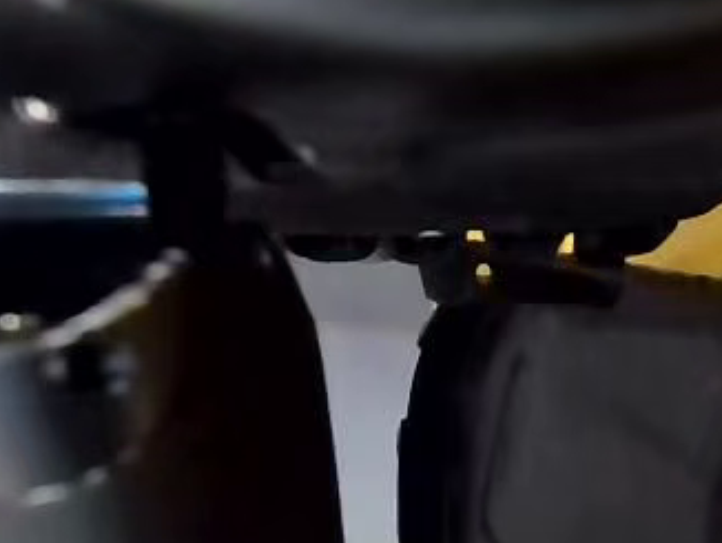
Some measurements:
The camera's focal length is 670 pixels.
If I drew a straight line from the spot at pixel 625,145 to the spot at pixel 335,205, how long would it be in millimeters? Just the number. 29
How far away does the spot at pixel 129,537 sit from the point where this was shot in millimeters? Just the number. 42
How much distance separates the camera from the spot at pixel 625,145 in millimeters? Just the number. 62
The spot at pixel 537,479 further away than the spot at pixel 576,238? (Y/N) Y.
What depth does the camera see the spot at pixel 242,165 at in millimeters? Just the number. 64
